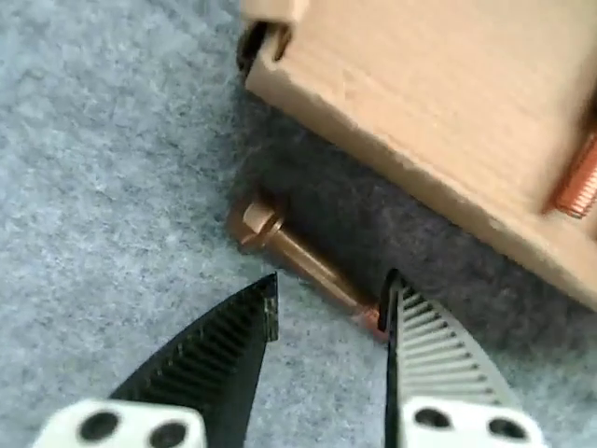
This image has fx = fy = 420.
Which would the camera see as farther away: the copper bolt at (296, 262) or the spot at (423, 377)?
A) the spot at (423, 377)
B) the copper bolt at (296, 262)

B

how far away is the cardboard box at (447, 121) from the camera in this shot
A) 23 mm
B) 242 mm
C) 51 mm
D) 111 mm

D

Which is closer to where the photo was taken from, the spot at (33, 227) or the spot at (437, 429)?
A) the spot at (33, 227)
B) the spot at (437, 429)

B

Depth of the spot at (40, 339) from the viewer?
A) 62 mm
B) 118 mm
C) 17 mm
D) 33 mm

B

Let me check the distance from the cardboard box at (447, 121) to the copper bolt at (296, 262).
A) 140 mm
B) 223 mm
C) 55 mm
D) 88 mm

C

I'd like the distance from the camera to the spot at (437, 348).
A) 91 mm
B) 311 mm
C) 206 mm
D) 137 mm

A

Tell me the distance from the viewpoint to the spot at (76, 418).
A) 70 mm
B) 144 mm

A

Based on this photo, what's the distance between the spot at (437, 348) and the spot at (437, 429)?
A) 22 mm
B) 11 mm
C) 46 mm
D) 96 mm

A

